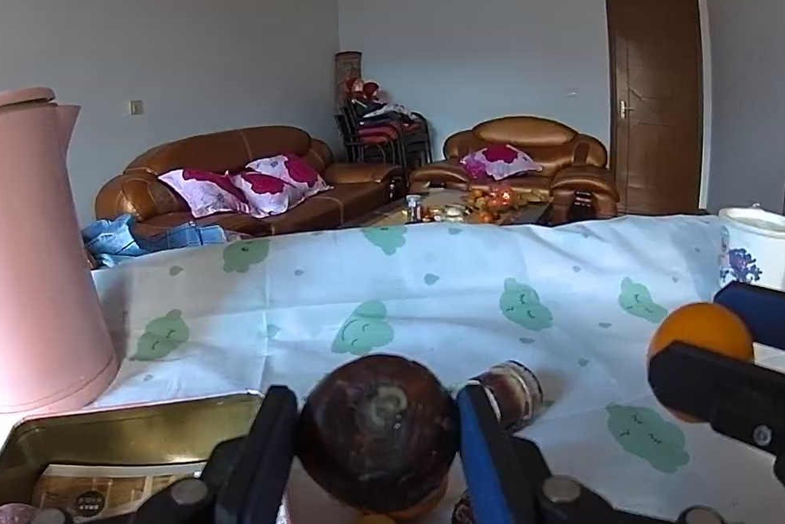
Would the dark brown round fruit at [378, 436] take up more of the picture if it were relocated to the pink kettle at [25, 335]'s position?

no

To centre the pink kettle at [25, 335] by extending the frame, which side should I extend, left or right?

left

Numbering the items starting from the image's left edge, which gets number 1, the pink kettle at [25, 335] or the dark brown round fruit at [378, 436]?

the pink kettle

